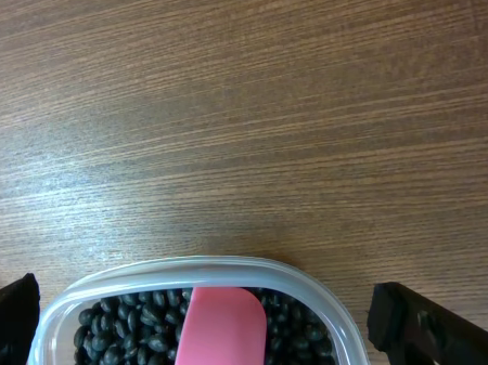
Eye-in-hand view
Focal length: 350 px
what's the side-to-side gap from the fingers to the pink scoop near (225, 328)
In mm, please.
Right 6 millimeters.
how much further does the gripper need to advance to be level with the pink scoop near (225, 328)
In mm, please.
35 millimeters.
